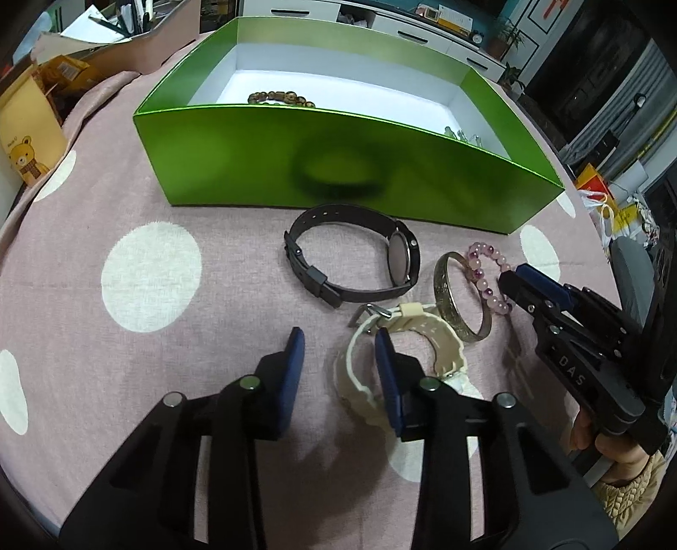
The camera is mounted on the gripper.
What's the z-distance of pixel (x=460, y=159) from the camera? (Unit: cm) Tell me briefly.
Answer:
Pixel (x=460, y=159) sits 11.9 centimeters from the camera.
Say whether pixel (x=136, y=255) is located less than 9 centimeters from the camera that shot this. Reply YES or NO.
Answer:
NO
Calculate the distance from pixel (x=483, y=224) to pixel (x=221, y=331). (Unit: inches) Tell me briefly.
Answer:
Taking depth into account, pixel (x=483, y=224) and pixel (x=221, y=331) are 7.7 inches apart.
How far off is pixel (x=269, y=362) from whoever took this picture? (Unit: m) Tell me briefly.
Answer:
Looking through the camera, pixel (x=269, y=362) is about 0.092 meters away.
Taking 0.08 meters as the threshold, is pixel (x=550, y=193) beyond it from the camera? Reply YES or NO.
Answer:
YES
